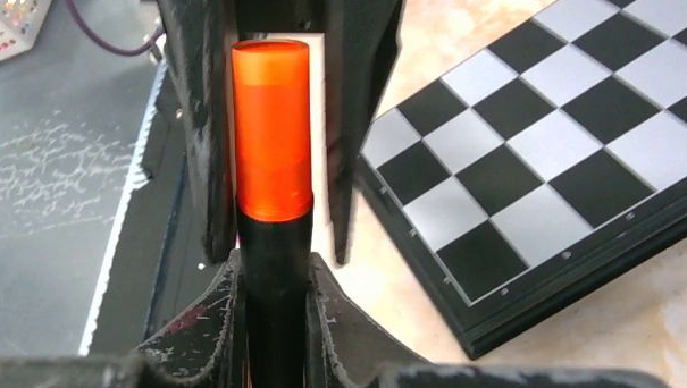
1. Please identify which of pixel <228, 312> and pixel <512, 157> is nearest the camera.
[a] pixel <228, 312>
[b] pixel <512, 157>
a
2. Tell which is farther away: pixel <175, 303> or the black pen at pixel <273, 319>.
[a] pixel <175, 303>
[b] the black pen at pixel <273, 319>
a
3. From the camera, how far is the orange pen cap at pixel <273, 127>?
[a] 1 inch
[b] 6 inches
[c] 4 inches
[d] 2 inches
c
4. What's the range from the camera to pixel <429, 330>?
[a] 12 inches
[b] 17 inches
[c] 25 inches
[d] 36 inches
a
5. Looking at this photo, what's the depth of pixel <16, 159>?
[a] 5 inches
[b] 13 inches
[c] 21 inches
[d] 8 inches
c
